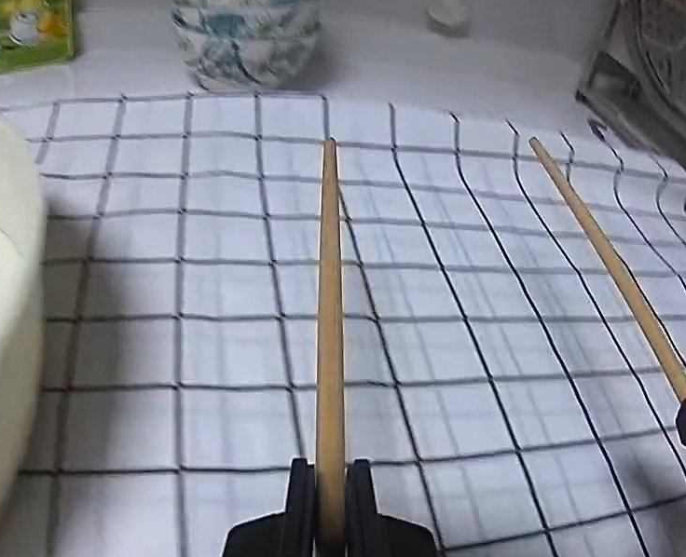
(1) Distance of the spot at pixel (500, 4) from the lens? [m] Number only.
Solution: 0.533
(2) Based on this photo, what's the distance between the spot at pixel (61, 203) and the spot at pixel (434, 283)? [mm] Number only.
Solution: 216
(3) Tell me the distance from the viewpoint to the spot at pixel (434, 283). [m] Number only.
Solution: 0.305
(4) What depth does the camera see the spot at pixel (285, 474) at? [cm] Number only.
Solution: 20.5
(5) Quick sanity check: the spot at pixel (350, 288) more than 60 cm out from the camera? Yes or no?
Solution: no
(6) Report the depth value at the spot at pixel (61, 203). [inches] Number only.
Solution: 11.8
